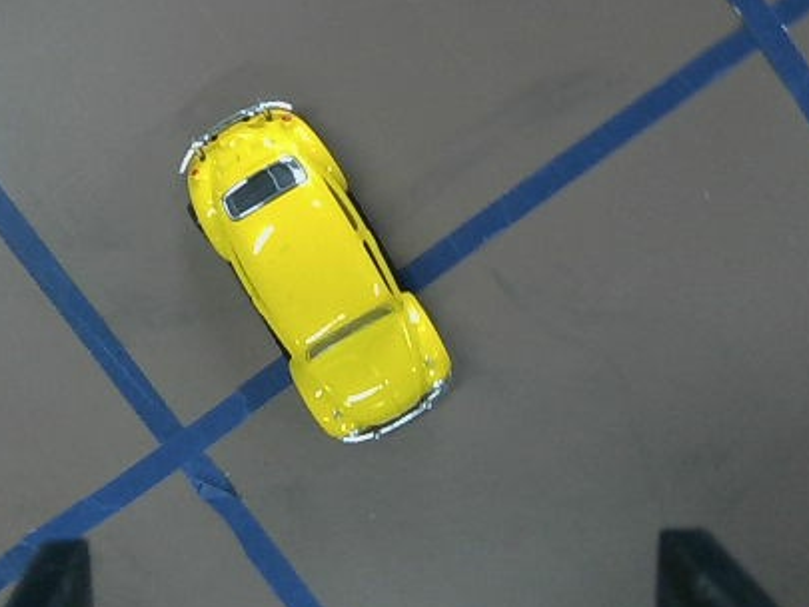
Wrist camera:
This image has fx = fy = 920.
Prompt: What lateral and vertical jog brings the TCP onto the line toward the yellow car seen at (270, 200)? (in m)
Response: 0.021 m to the left / 0.053 m up.

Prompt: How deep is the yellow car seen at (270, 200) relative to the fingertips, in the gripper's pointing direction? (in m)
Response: 0.122 m.

